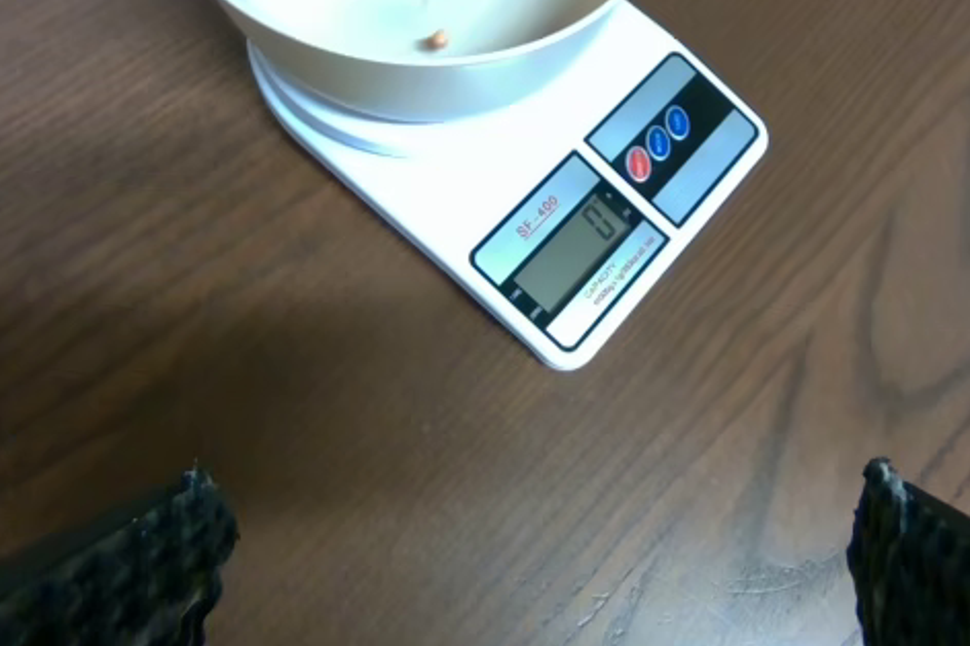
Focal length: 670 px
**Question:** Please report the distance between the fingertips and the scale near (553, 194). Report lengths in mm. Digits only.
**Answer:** 190

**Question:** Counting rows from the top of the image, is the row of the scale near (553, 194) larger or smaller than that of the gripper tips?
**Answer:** smaller

